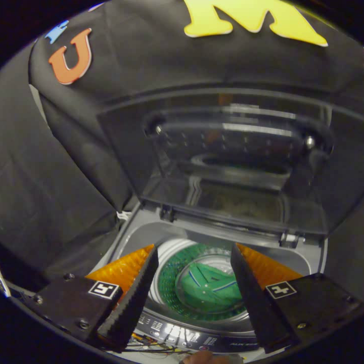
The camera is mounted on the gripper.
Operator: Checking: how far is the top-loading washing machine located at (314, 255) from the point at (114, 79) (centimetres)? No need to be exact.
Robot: Roughly 76 cm.
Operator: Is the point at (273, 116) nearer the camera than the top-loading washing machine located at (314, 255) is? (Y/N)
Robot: Y.
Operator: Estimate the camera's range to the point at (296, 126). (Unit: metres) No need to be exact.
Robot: Roughly 0.11 m.
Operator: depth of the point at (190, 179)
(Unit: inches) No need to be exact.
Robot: Roughly 9 in.
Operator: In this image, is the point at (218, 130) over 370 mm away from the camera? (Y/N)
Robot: N.
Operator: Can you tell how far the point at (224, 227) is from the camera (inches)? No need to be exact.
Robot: Roughly 10 in.
